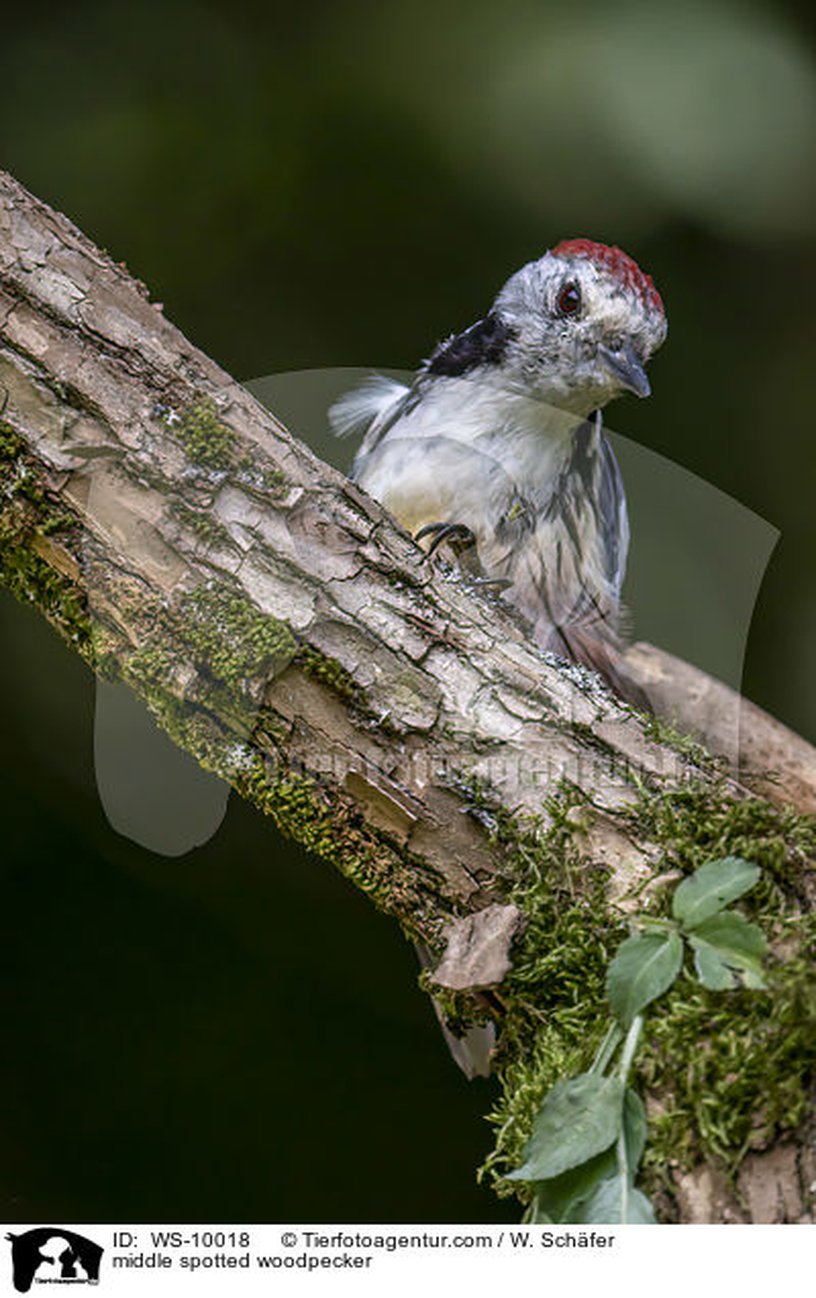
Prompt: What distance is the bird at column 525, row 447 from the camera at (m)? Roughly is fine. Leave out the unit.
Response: 0.32

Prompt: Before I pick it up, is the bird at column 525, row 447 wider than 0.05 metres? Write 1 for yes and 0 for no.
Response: 1

